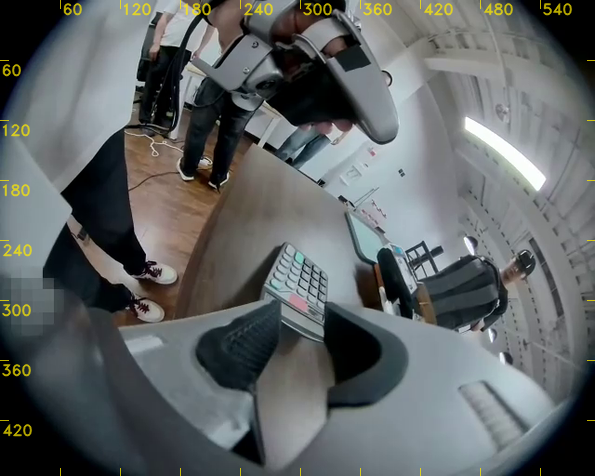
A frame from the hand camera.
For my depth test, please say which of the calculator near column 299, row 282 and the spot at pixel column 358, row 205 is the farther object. The spot at pixel column 358, row 205.
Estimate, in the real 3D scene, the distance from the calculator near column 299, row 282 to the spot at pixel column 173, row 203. Approximately 43.5 inches.
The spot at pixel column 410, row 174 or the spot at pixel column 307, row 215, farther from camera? The spot at pixel column 410, row 174.
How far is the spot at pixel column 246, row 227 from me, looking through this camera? Approximately 8.8 inches.
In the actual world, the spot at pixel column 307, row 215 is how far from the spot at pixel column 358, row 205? Approximately 109.0 inches.
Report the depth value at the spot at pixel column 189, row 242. Approximately 29.8 inches.
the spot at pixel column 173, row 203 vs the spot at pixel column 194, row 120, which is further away The spot at pixel column 173, row 203.
